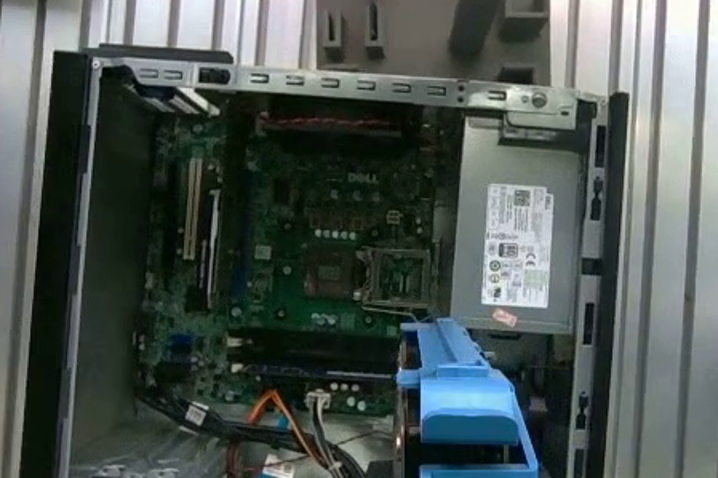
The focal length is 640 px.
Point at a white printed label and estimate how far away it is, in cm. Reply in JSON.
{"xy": [518, 211], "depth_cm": 40.8}
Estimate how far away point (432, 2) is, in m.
0.564
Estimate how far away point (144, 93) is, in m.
0.422
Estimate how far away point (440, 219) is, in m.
0.547
